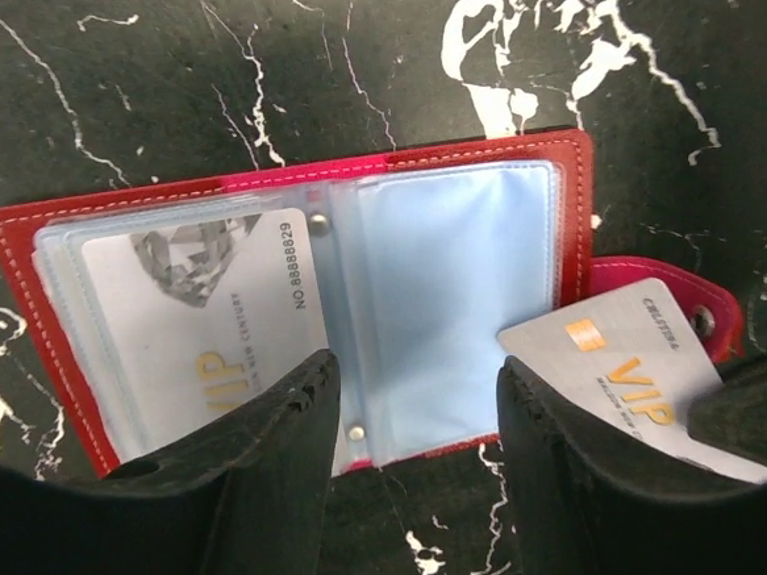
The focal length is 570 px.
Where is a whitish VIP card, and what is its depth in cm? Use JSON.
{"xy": [204, 288], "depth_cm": 15.2}
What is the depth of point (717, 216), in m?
0.183
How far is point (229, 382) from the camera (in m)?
0.163
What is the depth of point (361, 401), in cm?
18.0
